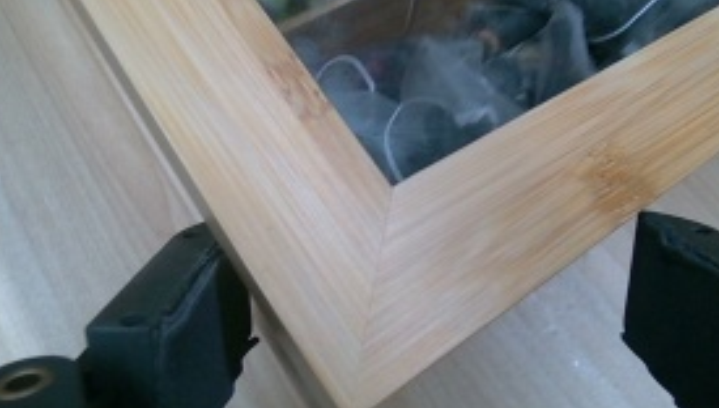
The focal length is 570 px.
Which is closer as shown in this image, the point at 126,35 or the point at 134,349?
the point at 134,349

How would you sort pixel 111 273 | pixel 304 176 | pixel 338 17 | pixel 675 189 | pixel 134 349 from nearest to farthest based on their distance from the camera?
1. pixel 134 349
2. pixel 304 176
3. pixel 338 17
4. pixel 111 273
5. pixel 675 189

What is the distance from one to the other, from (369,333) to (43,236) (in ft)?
0.47

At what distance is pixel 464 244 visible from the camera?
9.6cm

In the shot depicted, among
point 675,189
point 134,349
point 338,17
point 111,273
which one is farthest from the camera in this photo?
point 675,189

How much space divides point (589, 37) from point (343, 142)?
98 millimetres

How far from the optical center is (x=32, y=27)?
0.695 ft

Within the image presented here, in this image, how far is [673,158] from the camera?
0.09 metres

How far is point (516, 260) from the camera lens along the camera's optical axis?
9.7 cm

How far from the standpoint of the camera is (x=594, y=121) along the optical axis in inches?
3.64

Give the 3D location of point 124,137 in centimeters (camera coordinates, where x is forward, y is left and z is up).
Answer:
(19.9, 8.1, 2.3)

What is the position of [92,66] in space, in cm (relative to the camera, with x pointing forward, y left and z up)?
(20.8, 9.5, 4.9)

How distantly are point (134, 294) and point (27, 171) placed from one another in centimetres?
14.9

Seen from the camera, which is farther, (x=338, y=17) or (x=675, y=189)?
(x=675, y=189)

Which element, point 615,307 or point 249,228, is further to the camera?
point 615,307

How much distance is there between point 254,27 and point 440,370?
0.407 feet

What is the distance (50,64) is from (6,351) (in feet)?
0.33

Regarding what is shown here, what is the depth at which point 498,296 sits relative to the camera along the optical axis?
0.308ft

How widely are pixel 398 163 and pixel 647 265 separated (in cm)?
6.2

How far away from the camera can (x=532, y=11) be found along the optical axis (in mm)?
165

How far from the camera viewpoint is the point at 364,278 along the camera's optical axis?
0.09 meters

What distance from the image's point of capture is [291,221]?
9.0cm

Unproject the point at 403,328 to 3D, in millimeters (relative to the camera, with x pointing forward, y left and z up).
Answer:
(89, -7, -20)
